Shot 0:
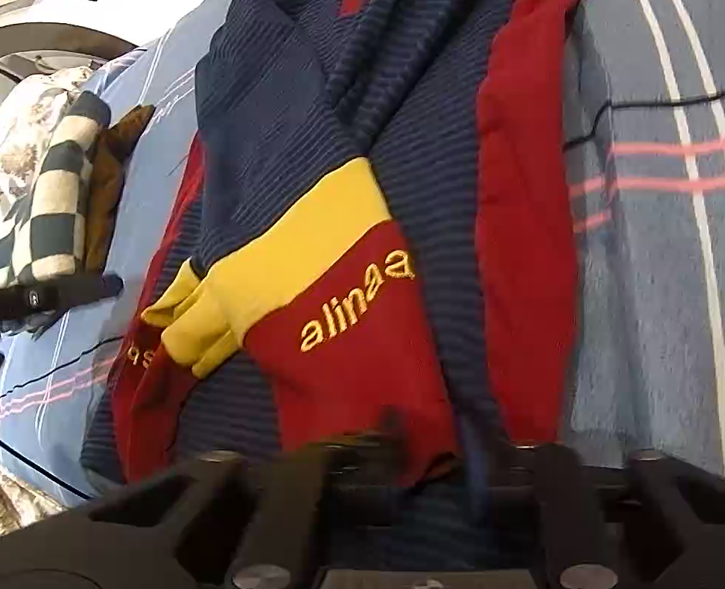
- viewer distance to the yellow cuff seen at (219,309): 27 centimeters
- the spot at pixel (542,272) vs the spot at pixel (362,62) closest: the spot at pixel (542,272)
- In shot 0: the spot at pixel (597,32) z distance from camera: 18 centimeters
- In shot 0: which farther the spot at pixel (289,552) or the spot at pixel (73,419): the spot at pixel (73,419)
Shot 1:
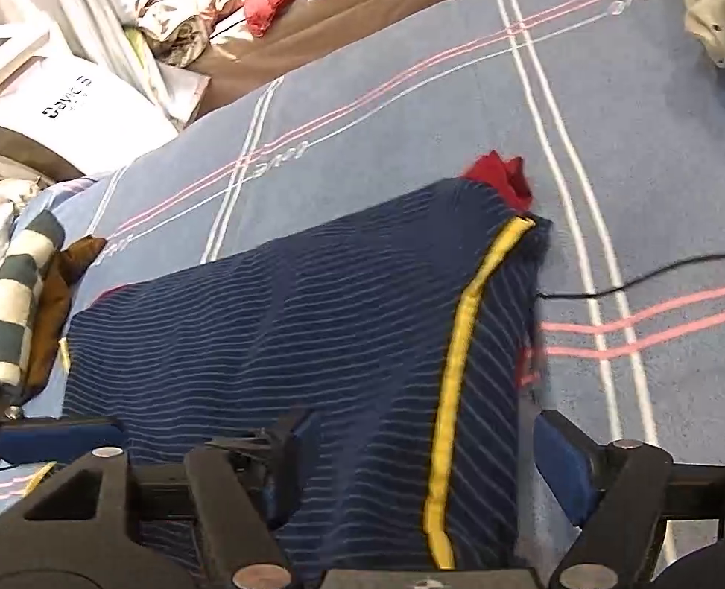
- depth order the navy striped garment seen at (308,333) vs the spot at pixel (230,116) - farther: the spot at pixel (230,116)
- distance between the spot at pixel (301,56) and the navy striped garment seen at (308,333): 109 centimeters
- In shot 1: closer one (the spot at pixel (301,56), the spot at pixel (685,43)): the spot at pixel (685,43)
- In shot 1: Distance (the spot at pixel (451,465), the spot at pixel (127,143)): 116 centimeters
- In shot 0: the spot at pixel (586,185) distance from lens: 16 centimeters
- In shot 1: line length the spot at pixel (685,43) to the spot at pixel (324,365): 30 centimeters
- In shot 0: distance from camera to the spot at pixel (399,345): 18 centimeters
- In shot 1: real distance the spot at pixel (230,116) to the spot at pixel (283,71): 67 centimeters
